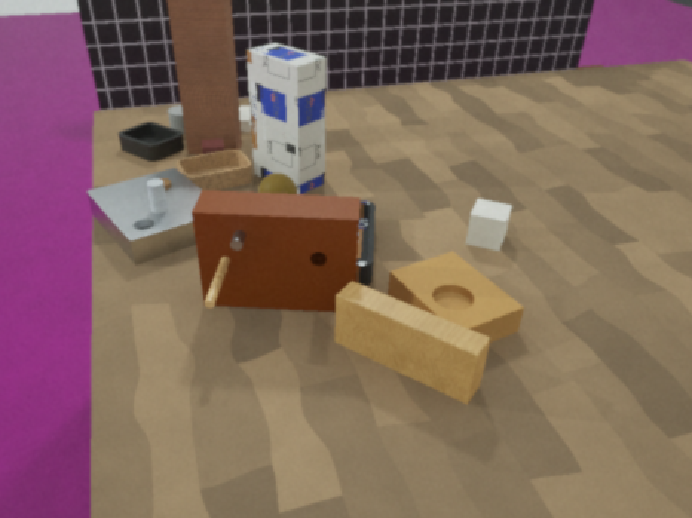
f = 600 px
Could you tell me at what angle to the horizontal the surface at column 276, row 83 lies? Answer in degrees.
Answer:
90
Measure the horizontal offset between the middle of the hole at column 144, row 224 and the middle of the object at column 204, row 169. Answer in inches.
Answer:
6.5
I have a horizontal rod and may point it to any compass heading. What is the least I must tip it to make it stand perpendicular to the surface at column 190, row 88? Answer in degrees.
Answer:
0
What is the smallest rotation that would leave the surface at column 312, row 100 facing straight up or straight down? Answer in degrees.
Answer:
90
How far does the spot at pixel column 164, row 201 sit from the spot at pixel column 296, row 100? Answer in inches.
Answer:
7.0
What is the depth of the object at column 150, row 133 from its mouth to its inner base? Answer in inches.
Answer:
0.6
